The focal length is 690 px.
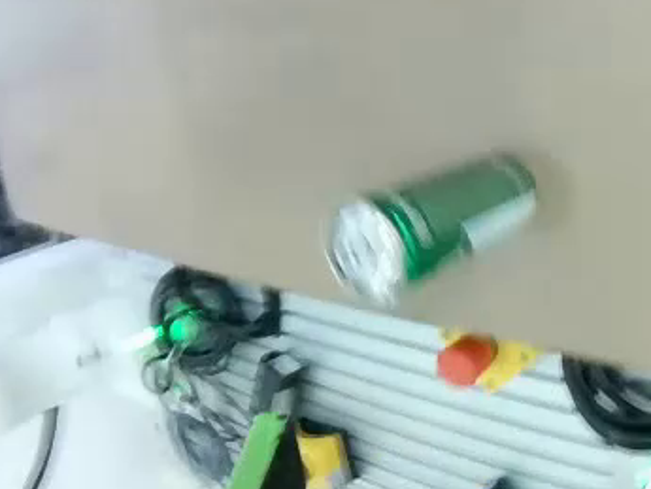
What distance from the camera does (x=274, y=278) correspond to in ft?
2.056

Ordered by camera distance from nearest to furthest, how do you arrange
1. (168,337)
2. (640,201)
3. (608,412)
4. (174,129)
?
1. (640,201)
2. (608,412)
3. (174,129)
4. (168,337)

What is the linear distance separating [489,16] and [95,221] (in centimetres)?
61.6

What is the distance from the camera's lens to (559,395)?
568 mm

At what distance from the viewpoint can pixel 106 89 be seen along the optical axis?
0.717 m

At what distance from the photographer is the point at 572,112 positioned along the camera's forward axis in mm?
371

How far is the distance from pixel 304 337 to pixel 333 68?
1.203 feet

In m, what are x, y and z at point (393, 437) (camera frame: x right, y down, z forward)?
(0.071, 0.212, 0.732)

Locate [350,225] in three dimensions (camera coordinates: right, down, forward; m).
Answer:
(0.011, -0.008, 0.304)

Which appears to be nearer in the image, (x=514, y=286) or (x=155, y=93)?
(x=514, y=286)

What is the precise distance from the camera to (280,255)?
2.022ft

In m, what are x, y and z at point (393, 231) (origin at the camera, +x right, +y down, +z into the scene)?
(0.028, -0.006, 0.289)

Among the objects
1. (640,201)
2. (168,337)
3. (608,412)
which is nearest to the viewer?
(640,201)

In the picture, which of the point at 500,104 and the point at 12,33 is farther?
the point at 12,33

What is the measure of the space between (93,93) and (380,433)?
1.628ft

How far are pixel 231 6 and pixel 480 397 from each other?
1.391 feet

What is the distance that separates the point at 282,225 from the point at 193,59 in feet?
0.571

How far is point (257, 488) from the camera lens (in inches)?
4.49

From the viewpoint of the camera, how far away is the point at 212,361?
873 mm

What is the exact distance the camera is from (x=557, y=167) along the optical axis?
0.391 meters

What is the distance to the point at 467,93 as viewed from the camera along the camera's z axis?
42.0cm

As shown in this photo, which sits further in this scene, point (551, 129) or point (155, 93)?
point (155, 93)

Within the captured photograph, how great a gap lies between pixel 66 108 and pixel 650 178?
66.6cm
